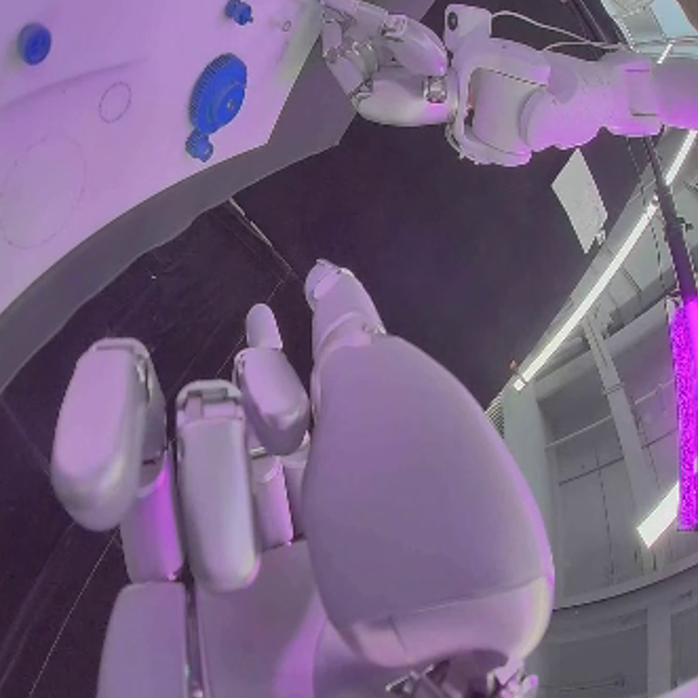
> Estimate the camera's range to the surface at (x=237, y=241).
0.902 m
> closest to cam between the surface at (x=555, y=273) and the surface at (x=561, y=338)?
the surface at (x=555, y=273)
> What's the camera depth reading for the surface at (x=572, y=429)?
2.301 m
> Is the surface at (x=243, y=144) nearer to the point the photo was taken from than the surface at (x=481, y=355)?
yes
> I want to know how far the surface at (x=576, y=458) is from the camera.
2.230 m
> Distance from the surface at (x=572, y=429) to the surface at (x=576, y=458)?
0.245 m
